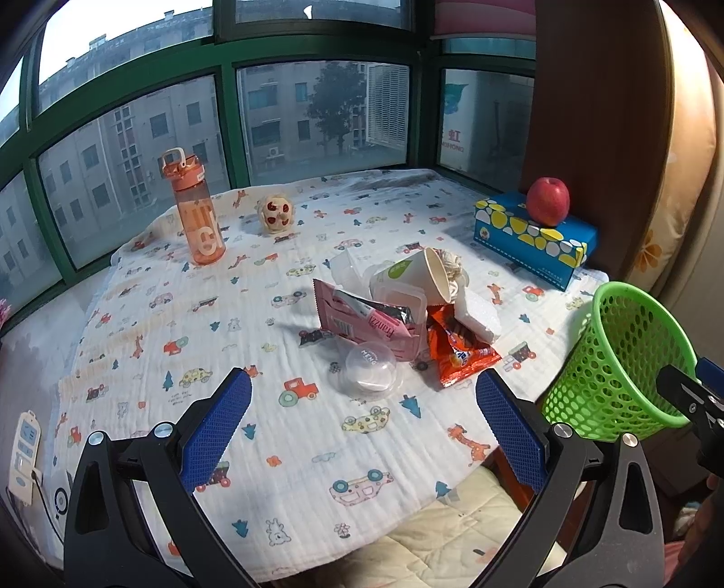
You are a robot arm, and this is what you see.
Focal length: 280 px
camera to the small spotted toy at [277, 213] distance pls
Reply in plain English.
The distance from the camera to the small spotted toy at [277, 213] is 21.0 in.
Along the viewing direction, how far away is the red apple at [548, 201]? Reply in plain English.
Relative to the camera, the red apple at [548, 201] sits at a depth of 14.4 in.
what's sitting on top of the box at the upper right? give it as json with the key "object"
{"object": "red apple"}
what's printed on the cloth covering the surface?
It has little cartoon vehicles, trees and animals printed all over it.
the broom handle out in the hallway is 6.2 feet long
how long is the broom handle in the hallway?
6.2 feet
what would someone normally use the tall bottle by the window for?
It's for carrying water or another drink.
